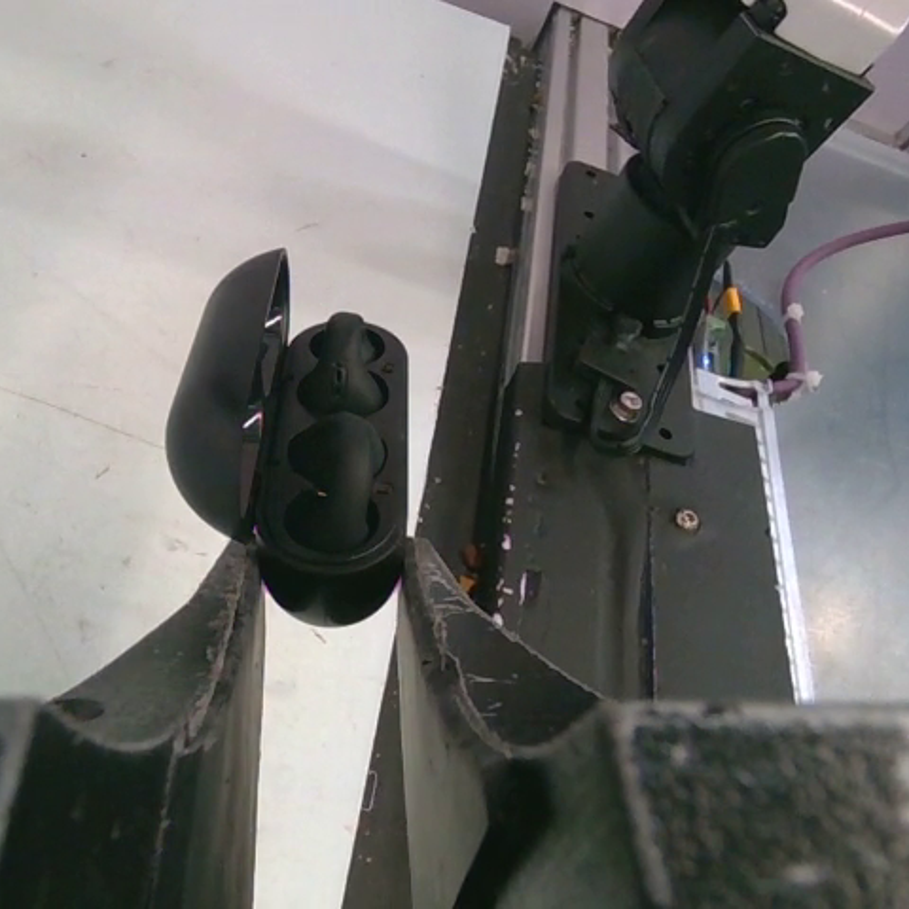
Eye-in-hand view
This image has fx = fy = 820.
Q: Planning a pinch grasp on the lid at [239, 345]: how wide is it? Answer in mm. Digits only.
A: 14
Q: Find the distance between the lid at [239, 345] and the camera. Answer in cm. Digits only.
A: 13.2
